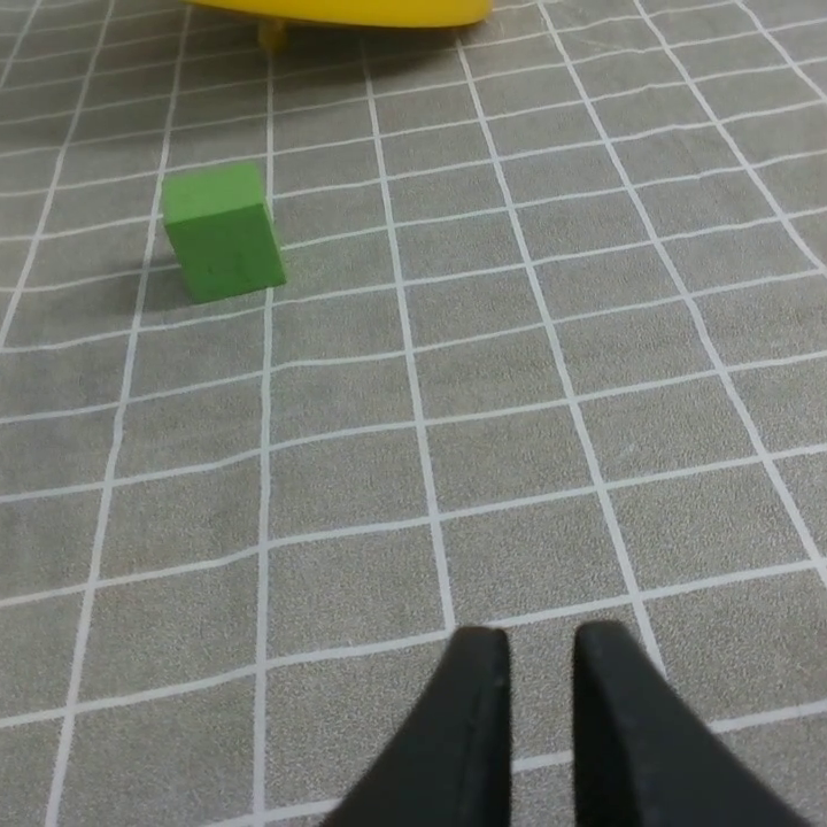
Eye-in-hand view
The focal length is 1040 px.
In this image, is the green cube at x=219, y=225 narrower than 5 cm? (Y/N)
Y
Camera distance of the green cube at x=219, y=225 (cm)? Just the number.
37.8
